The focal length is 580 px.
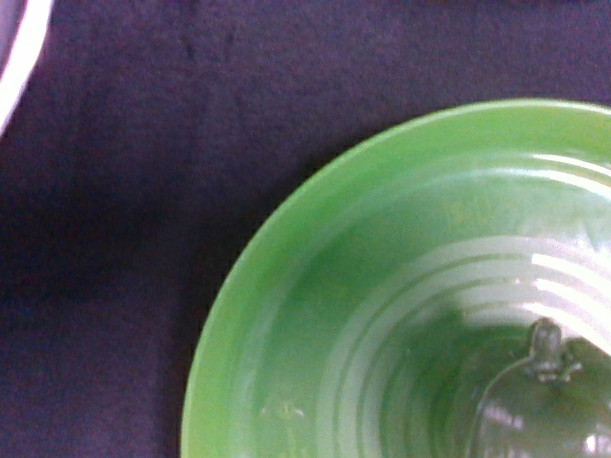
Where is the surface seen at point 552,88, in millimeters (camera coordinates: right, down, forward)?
(74, -43, 176)

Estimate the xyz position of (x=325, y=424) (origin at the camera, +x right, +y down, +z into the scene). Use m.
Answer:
(0.006, 0.058, 0.175)

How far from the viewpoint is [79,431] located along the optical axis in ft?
0.582

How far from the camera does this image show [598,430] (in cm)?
13.2

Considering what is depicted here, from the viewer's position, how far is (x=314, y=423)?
6.89 inches

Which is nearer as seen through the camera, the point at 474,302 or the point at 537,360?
the point at 537,360

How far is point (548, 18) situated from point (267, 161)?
95mm

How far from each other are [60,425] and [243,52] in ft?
0.414

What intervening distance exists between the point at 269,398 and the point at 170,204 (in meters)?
0.066

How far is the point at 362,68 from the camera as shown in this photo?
0.580ft

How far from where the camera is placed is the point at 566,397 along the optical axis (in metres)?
0.137

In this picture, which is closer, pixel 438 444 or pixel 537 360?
pixel 537 360

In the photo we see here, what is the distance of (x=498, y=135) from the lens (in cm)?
16.4

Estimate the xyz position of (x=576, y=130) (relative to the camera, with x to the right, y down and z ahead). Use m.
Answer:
(0.074, -0.027, 0.161)

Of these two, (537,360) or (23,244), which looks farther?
(23,244)

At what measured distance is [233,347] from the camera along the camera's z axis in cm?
16.6

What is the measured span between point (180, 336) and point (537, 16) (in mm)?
145

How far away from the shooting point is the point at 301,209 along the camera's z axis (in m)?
0.160

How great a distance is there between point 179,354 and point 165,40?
0.096 m

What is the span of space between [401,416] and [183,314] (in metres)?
0.072

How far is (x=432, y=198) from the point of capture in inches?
6.87
